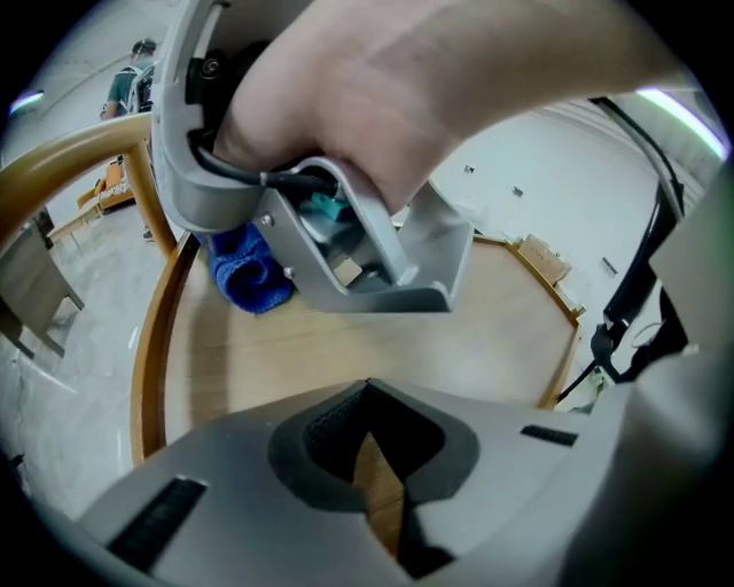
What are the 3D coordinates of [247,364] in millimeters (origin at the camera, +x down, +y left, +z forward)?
(44, 77, 94)

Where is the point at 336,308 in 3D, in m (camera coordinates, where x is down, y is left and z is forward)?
(0.006, 0.013, 0.077)

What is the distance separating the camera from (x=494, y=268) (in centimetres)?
27.9

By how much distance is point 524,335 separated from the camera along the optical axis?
0.187 metres

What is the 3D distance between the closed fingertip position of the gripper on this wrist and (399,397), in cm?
4.8

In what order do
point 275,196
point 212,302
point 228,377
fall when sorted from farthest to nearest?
1. point 212,302
2. point 228,377
3. point 275,196

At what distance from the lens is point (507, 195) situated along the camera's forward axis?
2330mm

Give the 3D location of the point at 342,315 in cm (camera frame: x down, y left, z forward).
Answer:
(1.6, 1.9, 13.7)

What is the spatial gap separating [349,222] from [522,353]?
0.242 m

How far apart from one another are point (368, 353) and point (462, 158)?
444.8 centimetres

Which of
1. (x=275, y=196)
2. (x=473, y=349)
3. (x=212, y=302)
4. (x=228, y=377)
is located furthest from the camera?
(x=473, y=349)

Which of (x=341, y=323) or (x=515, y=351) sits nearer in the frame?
(x=341, y=323)

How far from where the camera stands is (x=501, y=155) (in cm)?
214.1

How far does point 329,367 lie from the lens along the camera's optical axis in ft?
0.360

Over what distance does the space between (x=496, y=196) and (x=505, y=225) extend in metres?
0.572

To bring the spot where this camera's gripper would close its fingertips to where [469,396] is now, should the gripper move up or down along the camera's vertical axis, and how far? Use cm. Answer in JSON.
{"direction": "down", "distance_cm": 2.9}

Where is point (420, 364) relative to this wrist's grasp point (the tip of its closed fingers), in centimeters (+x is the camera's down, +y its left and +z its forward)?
(0.1, -3.4, 1.8)

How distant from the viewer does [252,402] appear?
3.23 inches

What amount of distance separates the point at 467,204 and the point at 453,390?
3.907 meters

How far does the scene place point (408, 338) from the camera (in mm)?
141

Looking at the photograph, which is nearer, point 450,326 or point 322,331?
point 322,331

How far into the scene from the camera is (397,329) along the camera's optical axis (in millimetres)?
143

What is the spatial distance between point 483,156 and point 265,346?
4260 millimetres

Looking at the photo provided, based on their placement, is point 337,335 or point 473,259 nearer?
point 337,335

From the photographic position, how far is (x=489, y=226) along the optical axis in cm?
280.2

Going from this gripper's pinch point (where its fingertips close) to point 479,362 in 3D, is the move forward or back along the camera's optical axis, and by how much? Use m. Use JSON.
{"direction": "forward", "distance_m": 0.032}

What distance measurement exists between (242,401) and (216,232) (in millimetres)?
93
